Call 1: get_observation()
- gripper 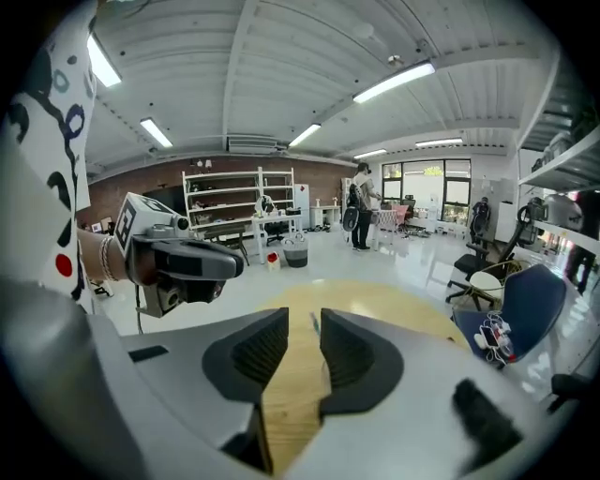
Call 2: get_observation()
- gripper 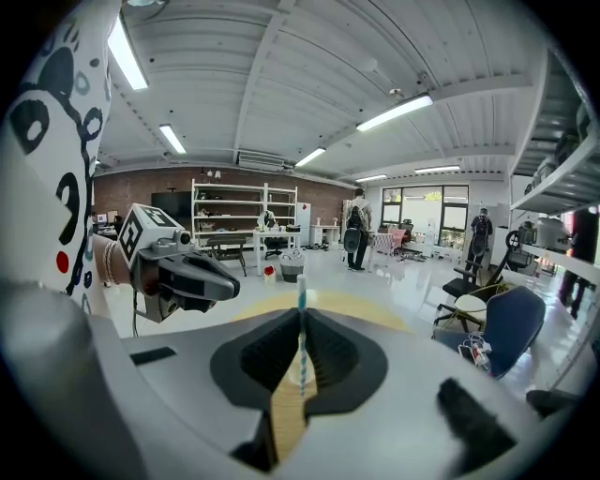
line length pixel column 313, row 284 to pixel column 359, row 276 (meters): 1.03
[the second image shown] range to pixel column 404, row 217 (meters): 4.97
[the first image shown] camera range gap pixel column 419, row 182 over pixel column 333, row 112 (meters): 1.92
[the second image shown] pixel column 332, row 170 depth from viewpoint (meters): 4.90
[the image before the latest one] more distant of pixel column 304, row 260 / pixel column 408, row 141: pixel column 408, row 141
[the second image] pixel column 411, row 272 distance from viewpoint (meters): 2.83
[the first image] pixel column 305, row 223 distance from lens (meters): 5.03
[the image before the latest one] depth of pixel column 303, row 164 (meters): 4.79
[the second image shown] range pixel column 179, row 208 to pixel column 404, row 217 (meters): 7.87
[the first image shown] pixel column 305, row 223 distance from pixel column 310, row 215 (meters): 0.42
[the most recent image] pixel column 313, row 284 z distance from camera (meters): 2.35
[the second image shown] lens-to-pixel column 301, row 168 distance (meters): 4.90
